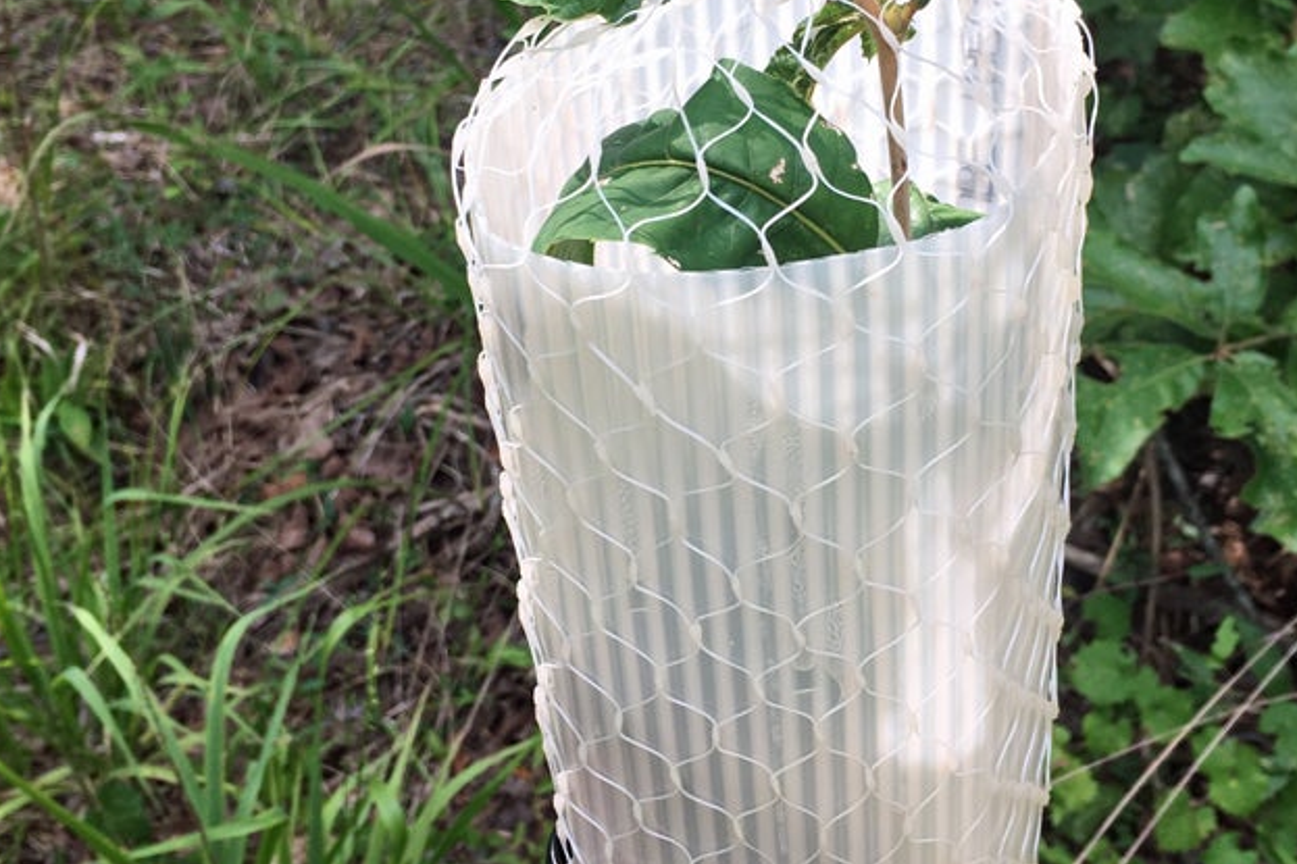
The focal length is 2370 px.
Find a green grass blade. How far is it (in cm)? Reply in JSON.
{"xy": [336, 207], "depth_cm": 76.6}
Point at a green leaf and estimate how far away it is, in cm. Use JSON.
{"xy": [721, 184], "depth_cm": 44.6}
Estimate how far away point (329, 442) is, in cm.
103.3
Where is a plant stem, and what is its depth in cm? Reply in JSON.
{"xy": [873, 11], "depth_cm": 45.5}
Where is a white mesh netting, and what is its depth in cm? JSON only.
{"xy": [796, 490], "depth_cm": 45.5}
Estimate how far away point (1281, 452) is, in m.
0.744
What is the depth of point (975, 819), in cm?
51.5
